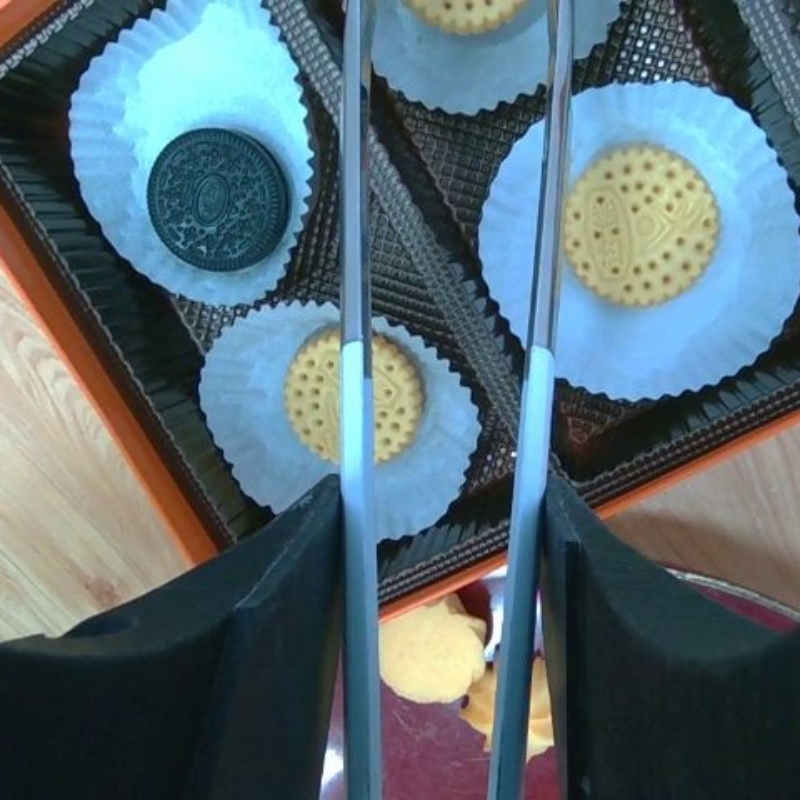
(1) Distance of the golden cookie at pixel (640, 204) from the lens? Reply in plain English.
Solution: Roughly 22 centimeters from the viewpoint.
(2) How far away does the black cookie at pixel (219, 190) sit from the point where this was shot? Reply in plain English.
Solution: Its depth is about 23 centimeters.
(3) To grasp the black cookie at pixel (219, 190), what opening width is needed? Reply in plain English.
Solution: Approximately 5 centimeters.
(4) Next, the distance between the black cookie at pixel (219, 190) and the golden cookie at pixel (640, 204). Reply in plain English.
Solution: I'd say 14 centimeters.
